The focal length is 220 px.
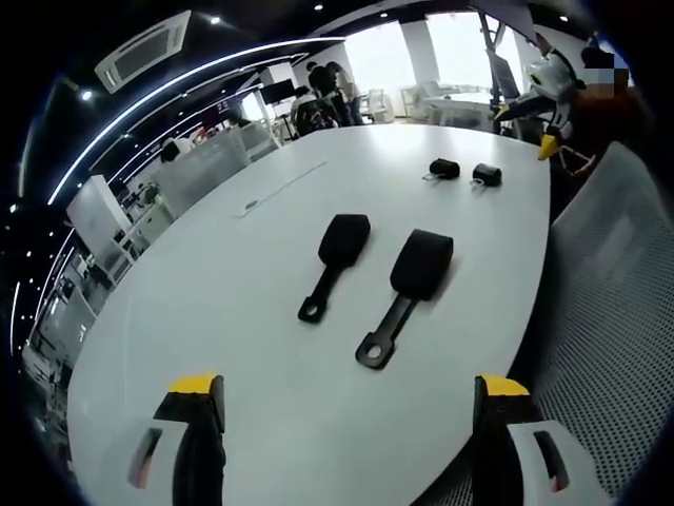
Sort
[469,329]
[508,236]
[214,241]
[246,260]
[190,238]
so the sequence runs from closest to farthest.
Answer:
[469,329]
[508,236]
[246,260]
[214,241]
[190,238]

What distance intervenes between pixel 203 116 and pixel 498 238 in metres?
5.451

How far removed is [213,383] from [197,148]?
3.986ft

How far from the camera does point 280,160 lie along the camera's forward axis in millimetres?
741

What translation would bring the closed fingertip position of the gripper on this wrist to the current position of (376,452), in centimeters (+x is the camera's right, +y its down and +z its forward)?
(1.9, 8.5, 1.3)

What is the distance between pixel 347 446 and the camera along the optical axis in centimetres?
13.8

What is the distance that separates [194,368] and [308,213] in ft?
1.031

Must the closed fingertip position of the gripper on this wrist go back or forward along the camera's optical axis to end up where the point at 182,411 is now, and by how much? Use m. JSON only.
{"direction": "back", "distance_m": 0.062}

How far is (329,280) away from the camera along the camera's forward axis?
25.9 cm

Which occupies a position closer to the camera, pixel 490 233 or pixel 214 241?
pixel 490 233

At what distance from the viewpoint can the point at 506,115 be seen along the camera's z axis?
254mm

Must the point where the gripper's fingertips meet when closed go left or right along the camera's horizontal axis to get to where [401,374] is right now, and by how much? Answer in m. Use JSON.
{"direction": "right", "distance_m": 0.043}

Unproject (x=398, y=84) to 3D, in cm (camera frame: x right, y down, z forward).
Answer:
(95.2, -340.9, 302.6)

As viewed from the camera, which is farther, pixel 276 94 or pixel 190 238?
pixel 276 94

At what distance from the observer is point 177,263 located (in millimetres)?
440

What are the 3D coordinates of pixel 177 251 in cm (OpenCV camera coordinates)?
(-47.3, -4.8, 48.9)

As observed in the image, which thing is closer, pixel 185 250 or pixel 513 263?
pixel 513 263

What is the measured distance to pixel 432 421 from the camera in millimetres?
135

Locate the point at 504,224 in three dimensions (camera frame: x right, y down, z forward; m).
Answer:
(0.219, -0.062, 0.250)

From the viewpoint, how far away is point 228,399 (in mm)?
187

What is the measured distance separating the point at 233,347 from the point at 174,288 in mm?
270

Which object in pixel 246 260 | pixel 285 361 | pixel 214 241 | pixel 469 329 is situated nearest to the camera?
pixel 469 329

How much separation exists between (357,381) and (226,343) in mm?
171

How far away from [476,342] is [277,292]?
0.234m

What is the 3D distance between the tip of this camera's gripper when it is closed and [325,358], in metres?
0.090

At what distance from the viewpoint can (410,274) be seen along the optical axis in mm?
214

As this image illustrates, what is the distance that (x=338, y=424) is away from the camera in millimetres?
153
